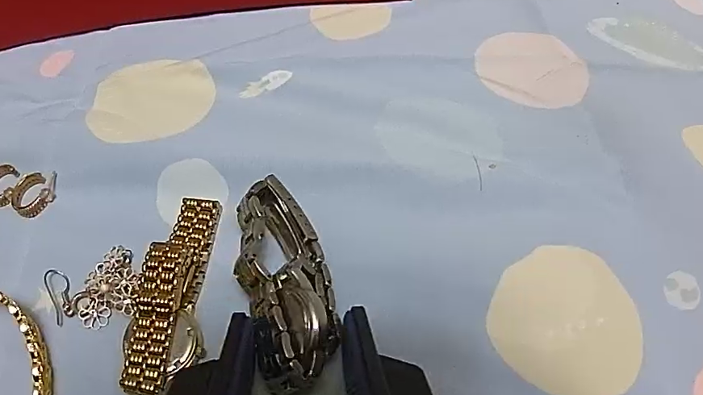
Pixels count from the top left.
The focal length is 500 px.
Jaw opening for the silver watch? Approximately 2.3 cm
